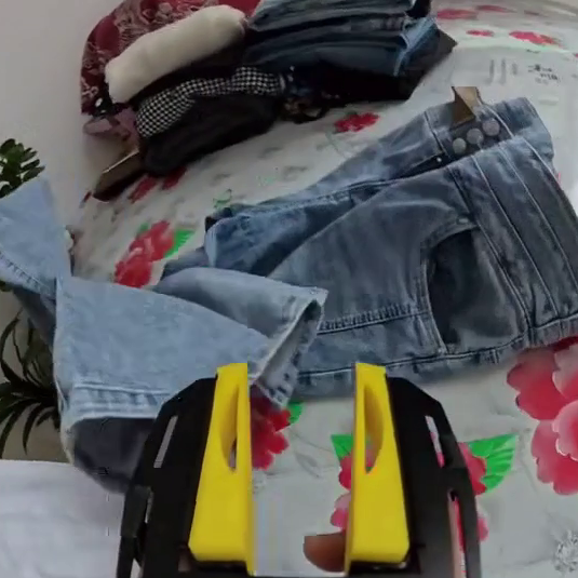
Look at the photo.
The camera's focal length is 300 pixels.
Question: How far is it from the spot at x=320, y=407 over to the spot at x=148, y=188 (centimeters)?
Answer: The distance is about 94.6 centimeters.

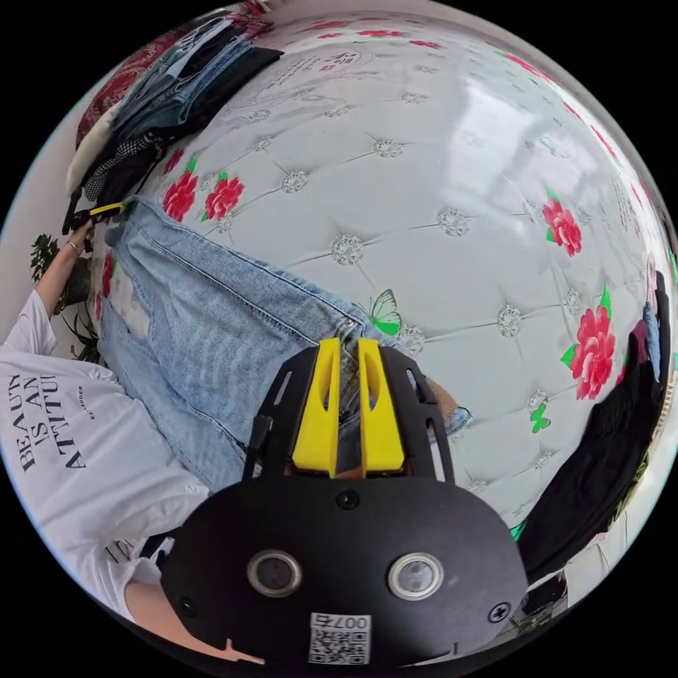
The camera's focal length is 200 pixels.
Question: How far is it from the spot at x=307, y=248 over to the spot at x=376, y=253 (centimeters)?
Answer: The distance is about 8.6 centimeters.

